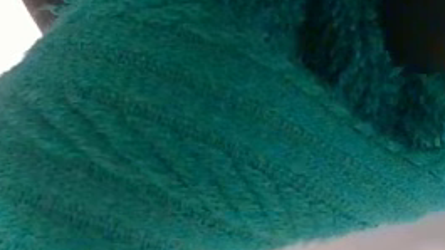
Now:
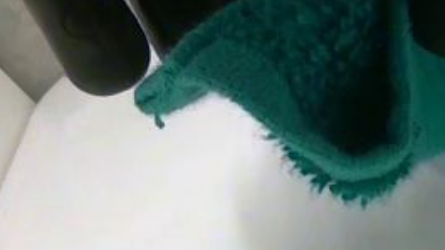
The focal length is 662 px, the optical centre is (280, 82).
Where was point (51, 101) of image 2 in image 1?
out of view
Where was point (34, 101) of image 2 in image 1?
out of view
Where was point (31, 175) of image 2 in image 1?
out of view
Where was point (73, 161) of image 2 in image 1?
out of view
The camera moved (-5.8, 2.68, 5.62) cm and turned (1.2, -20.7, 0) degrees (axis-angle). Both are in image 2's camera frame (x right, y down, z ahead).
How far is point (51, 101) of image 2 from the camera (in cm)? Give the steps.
Match in image 1: out of view, so can't triangulate
Depth ≈ 65.0 cm
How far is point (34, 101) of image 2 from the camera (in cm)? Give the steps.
Match in image 1: out of view, so can't triangulate
Depth ≈ 71.1 cm
